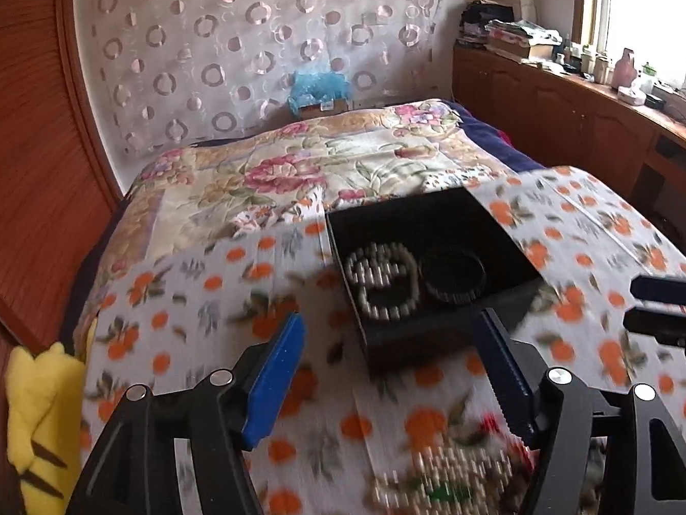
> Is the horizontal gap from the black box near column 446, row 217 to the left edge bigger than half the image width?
Yes.
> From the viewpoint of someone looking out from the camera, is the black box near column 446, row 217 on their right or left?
Right.
